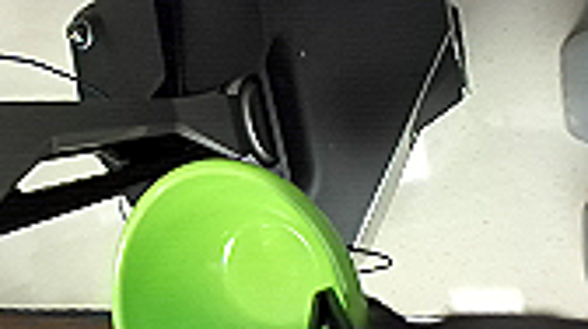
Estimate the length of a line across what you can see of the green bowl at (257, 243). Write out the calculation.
Real span ≈ 11.1 cm
Edge pixels: (120, 243), (341, 243)
Apparent span = 341 - 120 = 221 px
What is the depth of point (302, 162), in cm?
42.4
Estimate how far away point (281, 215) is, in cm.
16.6
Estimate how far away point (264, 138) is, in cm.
39.1
